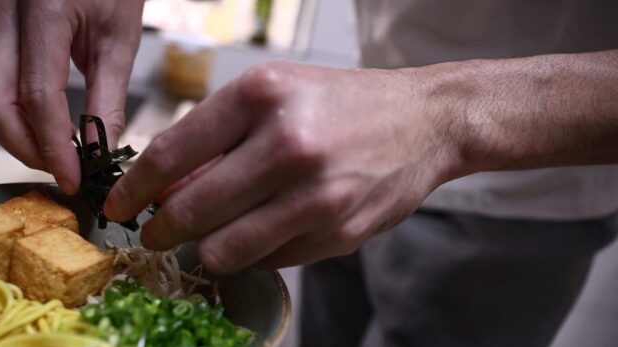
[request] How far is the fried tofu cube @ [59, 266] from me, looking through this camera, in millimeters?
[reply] 316 mm from the camera.
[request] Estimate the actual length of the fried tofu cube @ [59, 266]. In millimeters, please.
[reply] I'd guess 42 mm.
